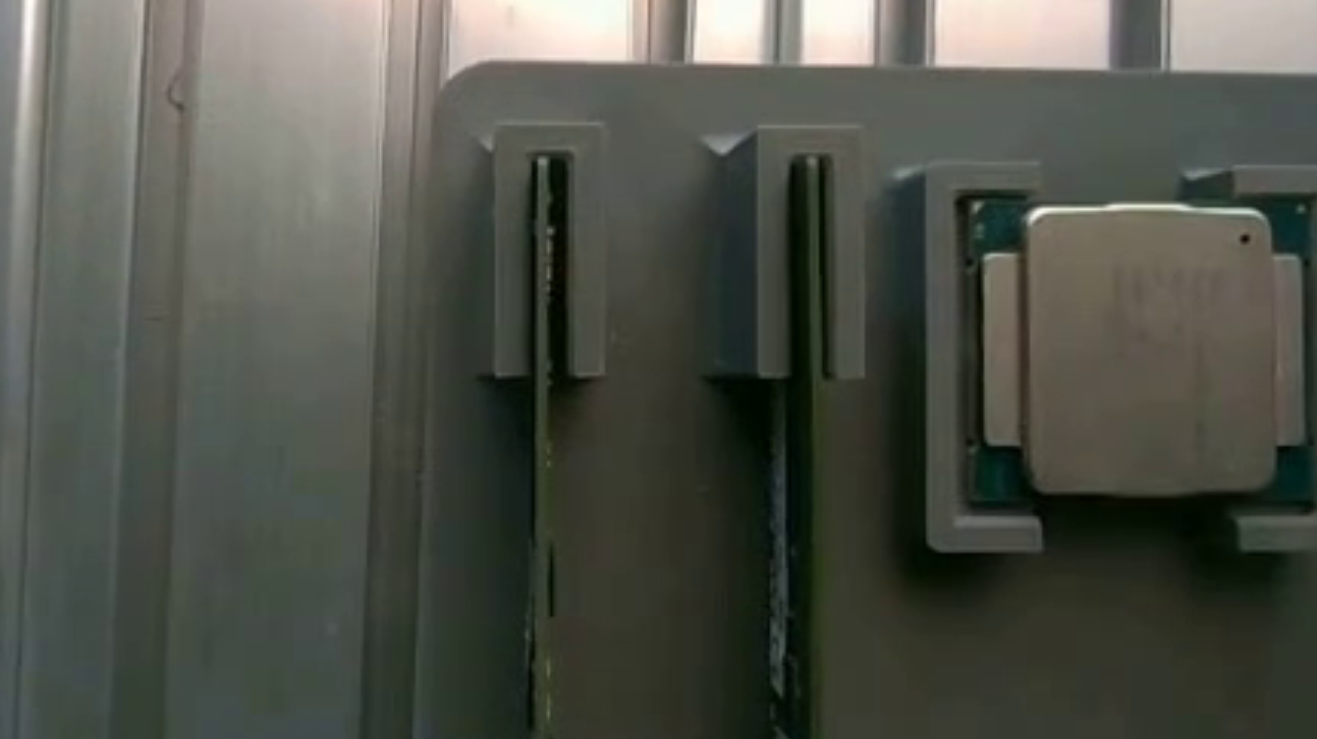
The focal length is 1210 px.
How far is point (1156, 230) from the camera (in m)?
0.176
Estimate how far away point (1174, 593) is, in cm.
18.9
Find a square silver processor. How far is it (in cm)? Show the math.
Location: (1150, 300)
Opposite edges: (1151, 206), (1151, 496)
Span in the image = 496 - 206 = 290 px
True span ≈ 4.3 cm
Distance = focal length · true span / span in the image = 1210 · 4.3 / 290 = 17.9 cm
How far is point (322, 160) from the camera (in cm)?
19.3
